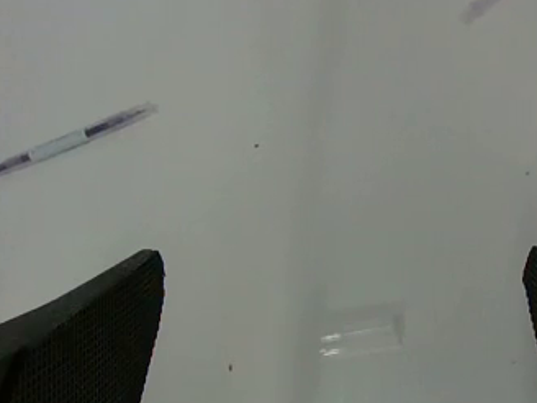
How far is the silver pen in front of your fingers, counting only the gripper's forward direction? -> 23.8 cm.
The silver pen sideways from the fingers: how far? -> 19.7 cm to the left.
